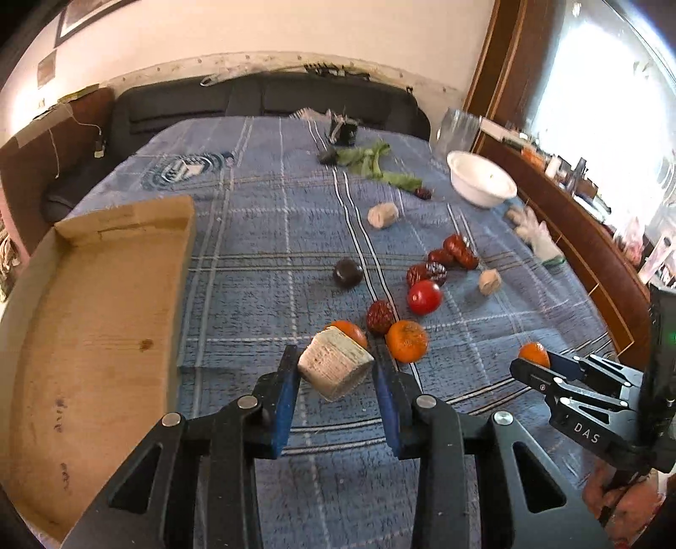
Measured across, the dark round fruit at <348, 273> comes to 1.0 inches.
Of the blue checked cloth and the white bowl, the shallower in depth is the blue checked cloth.
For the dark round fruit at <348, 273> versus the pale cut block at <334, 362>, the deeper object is the dark round fruit.
